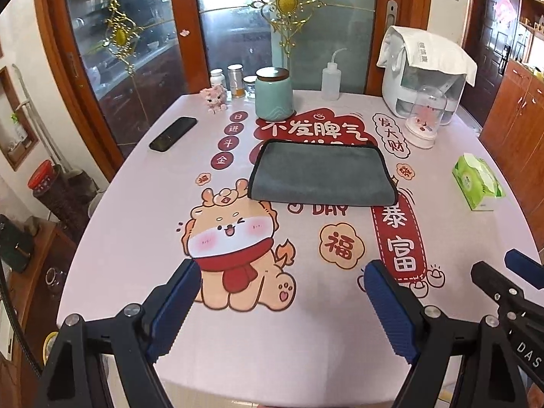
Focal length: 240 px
Distance of the green jar @ (274, 94) relative to the grey towel @ (321, 174), in metres?
Answer:
about 0.264 m
What's the overall length of the grey towel @ (321, 174), in metres?
Answer:
about 0.299 m
I need the actual distance from the covered white appliance @ (422, 75) to the squeeze bottle @ (331, 79), not the on-screen one. Measure in metres.
Answer:
about 0.298 m
As seen in the photo, which lies farther from the camera: the green jar @ (274, 94) or the grey towel @ (321, 174)?
Answer:
the green jar
